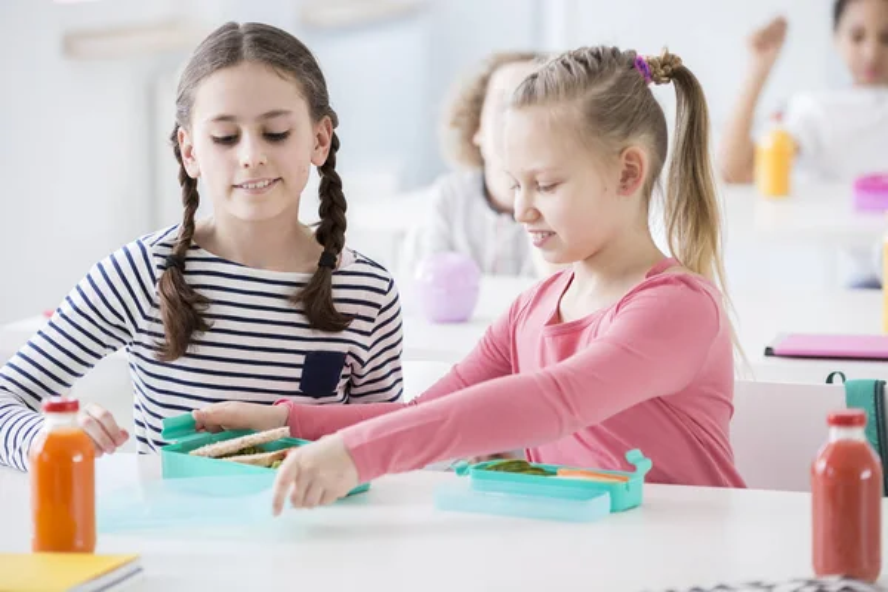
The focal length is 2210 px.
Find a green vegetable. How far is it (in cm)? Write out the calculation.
Pixel: (518, 468)
Opposite edges: (486, 466), (554, 472)
Span in pixels = √((554 - 486)² + (472 - 466)²) = 68 px
Actual span ≈ 7.1 cm
Depth = focal length × actual span / span in pixels = 2210 × 7.1 / 68 = 230.8 cm
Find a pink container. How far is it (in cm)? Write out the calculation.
Pixel: (447, 287)
Opposite edges: (443, 321), (452, 253)
Span in pixels = √((452 - 443)² + (321 - 253)²) = 69 px
Actual span ≈ 10.6 cm
Depth = focal length × actual span / span in pixels = 2210 × 10.6 / 69 = 339.5 cm
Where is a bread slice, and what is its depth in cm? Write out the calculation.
Pixel: (241, 443)
Opposite edges: (190, 453), (289, 431)
Span in pixels = √((289 - 190)² + (453 - 431)²) = 101 px
Actual span ≈ 10.7 cm
Depth = focal length × actual span / span in pixels = 2210 × 10.7 / 101 = 234.1 cm
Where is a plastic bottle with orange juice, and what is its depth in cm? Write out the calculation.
Pixel: (62, 483)
Opposite edges: (61, 398), (64, 551)
Span in pixels = √((64 - 61)² + (551 - 398)²) = 153 px
Actual span ≈ 14.3 cm
Depth = focal length × actual span / span in pixels = 2210 × 14.3 / 153 = 206.6 cm
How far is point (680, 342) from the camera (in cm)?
236.1
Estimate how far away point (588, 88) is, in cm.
246.3
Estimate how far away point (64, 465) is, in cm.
207.0
